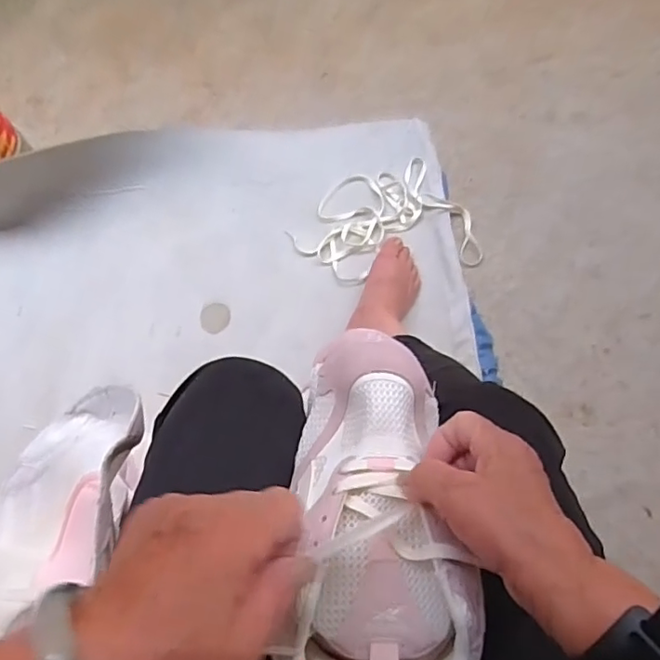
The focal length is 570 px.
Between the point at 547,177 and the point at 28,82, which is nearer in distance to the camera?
the point at 547,177

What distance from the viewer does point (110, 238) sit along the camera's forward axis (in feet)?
2.960

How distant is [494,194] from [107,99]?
0.692m

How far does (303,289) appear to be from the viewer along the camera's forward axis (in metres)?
0.866

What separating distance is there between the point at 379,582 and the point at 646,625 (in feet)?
0.439

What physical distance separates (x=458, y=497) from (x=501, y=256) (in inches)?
25.33

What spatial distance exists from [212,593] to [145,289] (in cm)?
71.9

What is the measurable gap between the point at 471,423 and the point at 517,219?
24.80 inches

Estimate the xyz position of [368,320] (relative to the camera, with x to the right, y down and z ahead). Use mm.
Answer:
(52, -13, 761)

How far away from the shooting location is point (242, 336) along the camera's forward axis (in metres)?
0.844

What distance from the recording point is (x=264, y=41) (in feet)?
3.411

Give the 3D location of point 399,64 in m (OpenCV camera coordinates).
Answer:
(0.124, -0.475, 1.018)

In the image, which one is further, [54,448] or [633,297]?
[633,297]

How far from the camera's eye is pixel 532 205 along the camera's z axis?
893 mm

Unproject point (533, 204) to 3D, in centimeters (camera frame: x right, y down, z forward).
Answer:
(31.8, -19.6, 89.3)

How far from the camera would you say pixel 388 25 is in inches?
40.87

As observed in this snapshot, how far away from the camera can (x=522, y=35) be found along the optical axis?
1012 mm

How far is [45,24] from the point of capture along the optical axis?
3.539 ft

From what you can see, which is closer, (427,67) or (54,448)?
(54,448)

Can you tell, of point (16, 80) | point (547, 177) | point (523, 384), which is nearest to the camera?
point (523, 384)

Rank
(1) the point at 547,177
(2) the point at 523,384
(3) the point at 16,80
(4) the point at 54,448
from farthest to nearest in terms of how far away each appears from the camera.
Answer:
(3) the point at 16,80, (1) the point at 547,177, (2) the point at 523,384, (4) the point at 54,448

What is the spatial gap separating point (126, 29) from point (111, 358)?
2.114ft

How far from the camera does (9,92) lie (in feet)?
3.276
